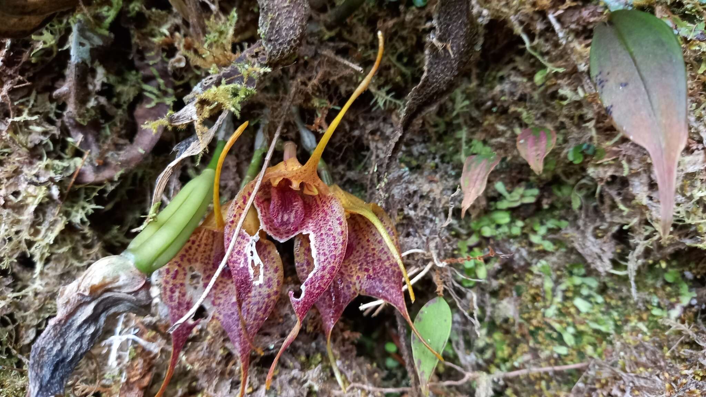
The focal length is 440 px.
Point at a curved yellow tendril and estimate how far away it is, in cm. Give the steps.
Position in the image: (346, 105)
Edge pixels: (309, 166), (383, 39)
Apparent size = sqrt((383 - 309)^2 + (166 - 39)^2) = 147 px
Physical size: about 3.4 cm
Depth = focal length * physical size / apparent size = 440 * 3.4 / 147 = 10.2 cm
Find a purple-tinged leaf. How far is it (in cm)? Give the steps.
Position in the image: (645, 92)
Edge pixels: (622, 10), (668, 232)
Apparent size = sqrt((668 - 622)^2 + (232 - 10)^2) = 227 px
Physical size: about 4.9 cm
Depth = focal length * physical size / apparent size = 440 * 4.9 / 227 = 9.5 cm
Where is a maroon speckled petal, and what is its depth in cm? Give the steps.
Position in the image: (320, 240)
Edge pixels: (270, 378), (301, 192)
Apparent size = sqrt((301 - 270)^2 + (378 - 192)^2) = 189 px
Physical size: about 4.9 cm
Depth = focal length * physical size / apparent size = 440 * 4.9 / 189 = 11.4 cm
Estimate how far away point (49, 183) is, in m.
0.13
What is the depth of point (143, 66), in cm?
13.7
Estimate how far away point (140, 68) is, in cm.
13.7
